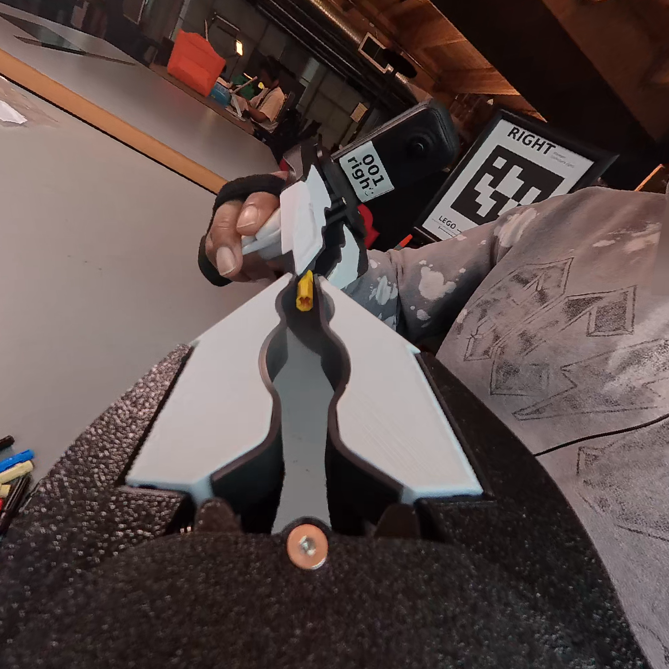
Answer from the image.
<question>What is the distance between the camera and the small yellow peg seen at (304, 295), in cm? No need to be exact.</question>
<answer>14 cm</answer>
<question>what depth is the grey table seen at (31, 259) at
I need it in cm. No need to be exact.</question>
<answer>25 cm</answer>
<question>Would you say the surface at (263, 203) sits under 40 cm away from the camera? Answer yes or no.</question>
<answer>yes</answer>
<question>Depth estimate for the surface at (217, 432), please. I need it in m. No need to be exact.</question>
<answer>0.07 m</answer>
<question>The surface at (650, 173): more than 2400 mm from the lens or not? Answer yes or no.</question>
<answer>yes</answer>
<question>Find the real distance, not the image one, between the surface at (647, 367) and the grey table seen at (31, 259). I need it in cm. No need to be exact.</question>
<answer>43 cm</answer>
